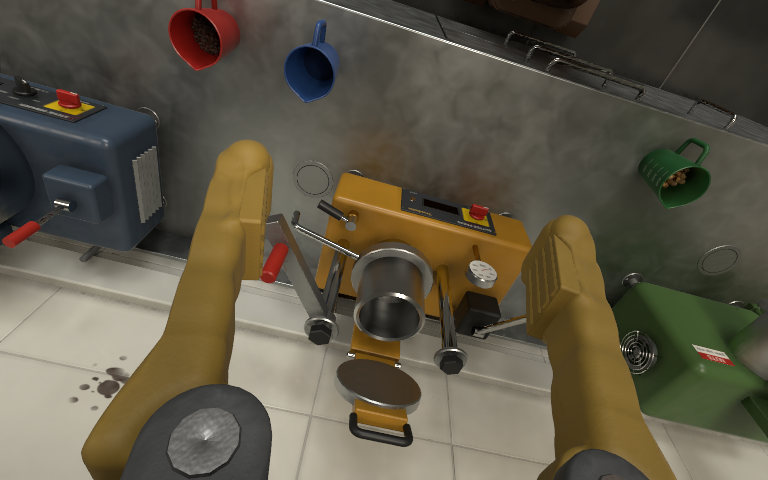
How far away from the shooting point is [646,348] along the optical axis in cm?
86.9

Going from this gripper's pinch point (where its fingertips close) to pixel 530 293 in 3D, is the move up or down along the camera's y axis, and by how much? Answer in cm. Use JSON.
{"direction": "down", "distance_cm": 2.8}

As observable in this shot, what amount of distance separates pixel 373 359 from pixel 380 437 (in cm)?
22.0

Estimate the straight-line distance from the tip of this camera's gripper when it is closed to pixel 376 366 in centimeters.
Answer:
59.0

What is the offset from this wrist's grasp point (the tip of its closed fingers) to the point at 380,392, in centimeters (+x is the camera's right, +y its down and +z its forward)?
(-1.4, 24.9, 45.2)

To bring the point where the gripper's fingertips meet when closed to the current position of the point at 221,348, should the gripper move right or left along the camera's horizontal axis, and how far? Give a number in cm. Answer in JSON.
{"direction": "left", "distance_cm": 3.8}

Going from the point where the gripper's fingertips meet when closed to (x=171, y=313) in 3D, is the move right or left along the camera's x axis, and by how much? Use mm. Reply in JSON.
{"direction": "left", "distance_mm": 48}

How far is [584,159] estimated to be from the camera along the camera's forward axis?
0.833 m

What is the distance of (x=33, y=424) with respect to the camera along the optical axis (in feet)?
2.047

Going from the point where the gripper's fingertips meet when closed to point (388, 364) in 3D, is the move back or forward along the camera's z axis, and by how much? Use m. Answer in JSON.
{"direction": "forward", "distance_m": 0.562}

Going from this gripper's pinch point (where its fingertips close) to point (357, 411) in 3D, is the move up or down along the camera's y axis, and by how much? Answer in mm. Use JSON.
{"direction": "down", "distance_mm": 256}

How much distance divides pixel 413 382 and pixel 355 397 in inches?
5.11

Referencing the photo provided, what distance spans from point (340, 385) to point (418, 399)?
127 millimetres

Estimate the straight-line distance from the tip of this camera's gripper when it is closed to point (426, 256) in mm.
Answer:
704

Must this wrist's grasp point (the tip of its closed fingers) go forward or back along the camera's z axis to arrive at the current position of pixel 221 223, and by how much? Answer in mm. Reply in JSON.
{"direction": "back", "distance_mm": 43}

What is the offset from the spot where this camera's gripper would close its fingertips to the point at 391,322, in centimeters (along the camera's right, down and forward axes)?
(0.7, 17.6, 61.8)

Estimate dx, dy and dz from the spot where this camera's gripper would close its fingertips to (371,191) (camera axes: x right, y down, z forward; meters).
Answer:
(-0.036, -0.096, 0.679)

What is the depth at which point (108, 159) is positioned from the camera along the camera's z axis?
0.701 metres

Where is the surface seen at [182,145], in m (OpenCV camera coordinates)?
(-0.473, -0.222, 0.877)

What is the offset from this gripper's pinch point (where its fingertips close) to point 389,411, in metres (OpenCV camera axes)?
(0.000, 0.263, 0.416)
